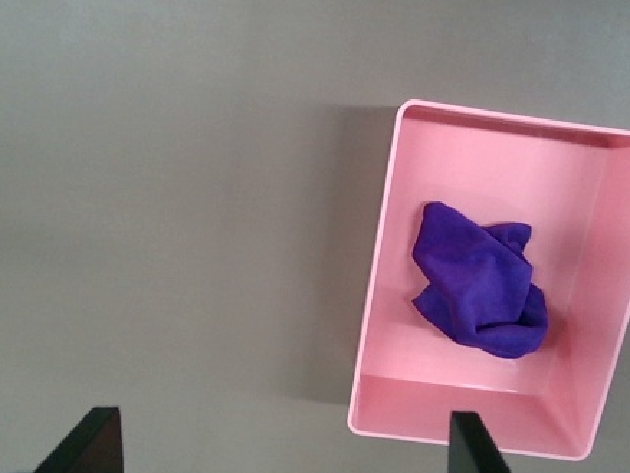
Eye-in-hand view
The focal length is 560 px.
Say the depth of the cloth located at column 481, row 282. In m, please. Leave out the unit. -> 0.558
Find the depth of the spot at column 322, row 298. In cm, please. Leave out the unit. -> 61.7
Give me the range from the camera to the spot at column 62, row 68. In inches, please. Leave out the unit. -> 22.0
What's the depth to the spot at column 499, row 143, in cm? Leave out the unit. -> 56.1
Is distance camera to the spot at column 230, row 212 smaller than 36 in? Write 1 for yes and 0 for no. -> 1
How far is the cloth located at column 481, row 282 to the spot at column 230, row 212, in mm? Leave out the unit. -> 268
